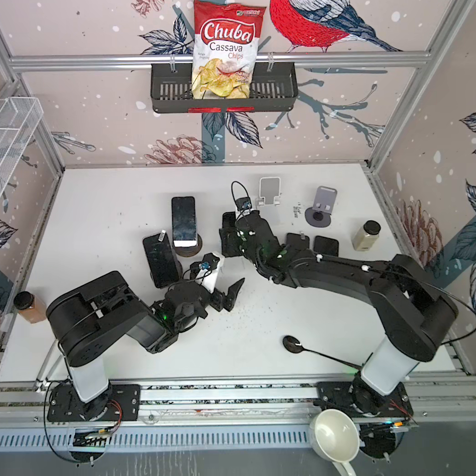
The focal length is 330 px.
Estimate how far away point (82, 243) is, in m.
1.03
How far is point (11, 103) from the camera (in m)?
0.92
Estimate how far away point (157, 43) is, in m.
0.95
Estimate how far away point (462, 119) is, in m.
0.84
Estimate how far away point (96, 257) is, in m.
1.00
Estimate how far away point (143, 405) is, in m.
0.75
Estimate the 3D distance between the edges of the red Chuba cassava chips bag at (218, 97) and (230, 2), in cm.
23.6
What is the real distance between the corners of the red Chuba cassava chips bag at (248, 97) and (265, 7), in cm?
22.5
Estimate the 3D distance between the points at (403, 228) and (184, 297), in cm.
83.4
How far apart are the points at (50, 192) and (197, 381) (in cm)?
83.2
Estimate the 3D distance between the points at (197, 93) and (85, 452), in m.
0.88
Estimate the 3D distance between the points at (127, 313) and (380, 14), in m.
0.97
